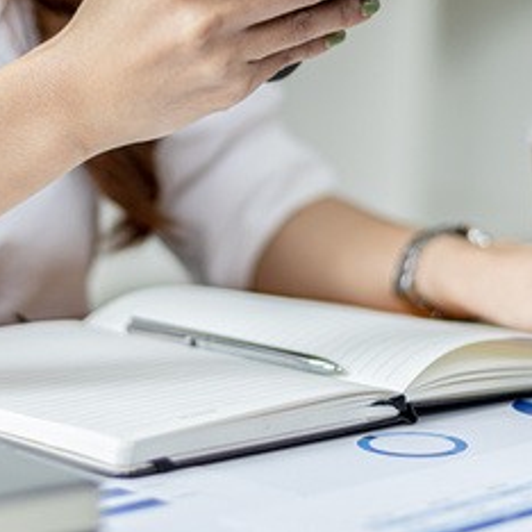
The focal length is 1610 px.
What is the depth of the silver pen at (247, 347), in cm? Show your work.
Edge pixels: (127, 323), (342, 370)
Physical size across the line of sight ≈ 12.7 cm
Size in pixels = sqrt((342 - 127)^2 + (370 - 323)^2) = 220 px
Depth = focal length * physical size / size in pixels = 1610 * 12.7 / 220 = 92.9 cm
